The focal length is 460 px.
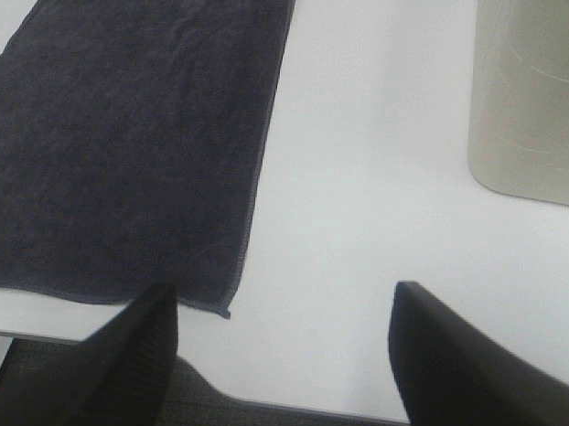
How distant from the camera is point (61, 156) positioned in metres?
0.419

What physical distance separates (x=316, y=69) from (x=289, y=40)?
0.054m

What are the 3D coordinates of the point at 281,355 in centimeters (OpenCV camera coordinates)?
(-0.2, 9.8, 32.2)

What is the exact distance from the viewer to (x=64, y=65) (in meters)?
0.481

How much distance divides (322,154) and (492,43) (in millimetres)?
161

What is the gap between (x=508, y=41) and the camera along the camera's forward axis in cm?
28.9

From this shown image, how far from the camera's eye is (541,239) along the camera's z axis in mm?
360

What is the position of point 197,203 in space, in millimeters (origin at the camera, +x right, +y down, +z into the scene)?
(-74, -8, 388)

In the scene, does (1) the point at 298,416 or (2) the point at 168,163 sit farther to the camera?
(2) the point at 168,163

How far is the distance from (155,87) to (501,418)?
1.484 ft

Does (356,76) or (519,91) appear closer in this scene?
(519,91)

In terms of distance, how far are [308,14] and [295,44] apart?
5.3 cm

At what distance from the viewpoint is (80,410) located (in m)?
0.066

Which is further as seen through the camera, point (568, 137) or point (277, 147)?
point (277, 147)

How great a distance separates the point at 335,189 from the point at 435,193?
8.4 cm

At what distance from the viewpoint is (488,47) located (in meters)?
0.391

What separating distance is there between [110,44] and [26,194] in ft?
0.645

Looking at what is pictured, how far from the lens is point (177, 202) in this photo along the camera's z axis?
0.389m

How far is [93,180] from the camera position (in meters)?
0.404

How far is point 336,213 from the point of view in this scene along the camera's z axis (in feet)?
1.242

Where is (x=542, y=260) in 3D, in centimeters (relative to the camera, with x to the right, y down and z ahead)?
(19.5, 3.6, 35.1)
